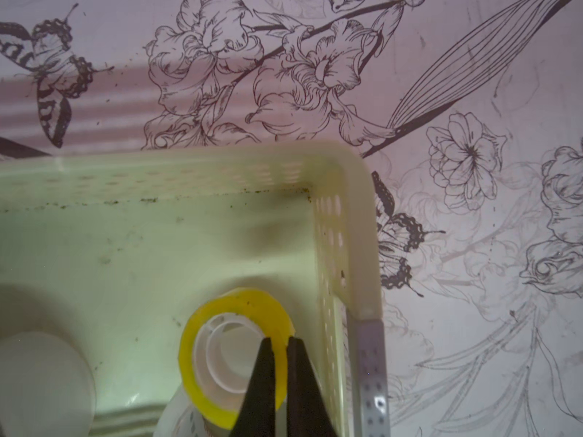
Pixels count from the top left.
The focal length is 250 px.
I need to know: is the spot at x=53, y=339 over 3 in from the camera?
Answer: Yes.
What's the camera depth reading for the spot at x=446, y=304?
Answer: 7.1 in.
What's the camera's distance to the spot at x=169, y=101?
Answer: 6.8 in.
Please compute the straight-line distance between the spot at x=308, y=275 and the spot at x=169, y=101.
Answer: 6.0 in.
